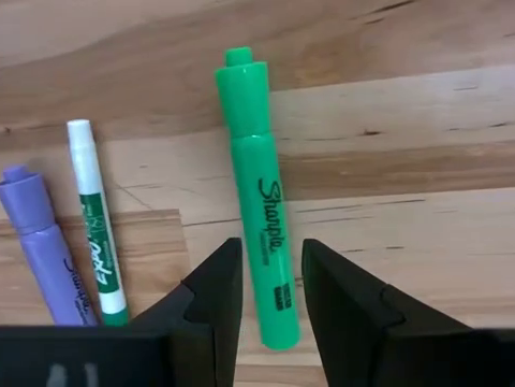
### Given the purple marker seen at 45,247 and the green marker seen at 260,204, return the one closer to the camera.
green marker

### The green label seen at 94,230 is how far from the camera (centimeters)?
15

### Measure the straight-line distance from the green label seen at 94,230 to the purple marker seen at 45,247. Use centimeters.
2

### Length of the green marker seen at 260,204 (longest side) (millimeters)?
116

